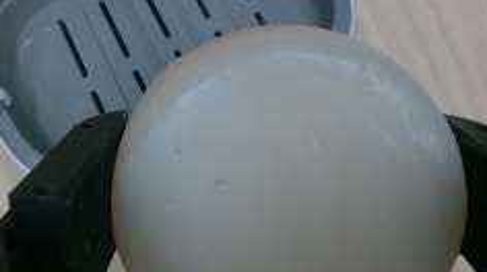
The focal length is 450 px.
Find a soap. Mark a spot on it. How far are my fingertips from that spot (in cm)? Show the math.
Where the fingertips would meet: at (274, 139), depth ≈ 11.2 cm
Soap: at (287, 188), depth ≈ 7.4 cm
Forward = object depth - fingertip depth = 7.4 - 11.2 = -3.8 cm
Right of the fingertips ≈ -0.1 cm
Down from the fingertips ≈ 0.6 cm
Distance = √(forward² + right² + down²) = √((-3.8)² + (-0.1)² + 0.6²) = 3.8 cm
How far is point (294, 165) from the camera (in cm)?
7.3
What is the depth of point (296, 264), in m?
0.076
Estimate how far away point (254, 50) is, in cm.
7.5
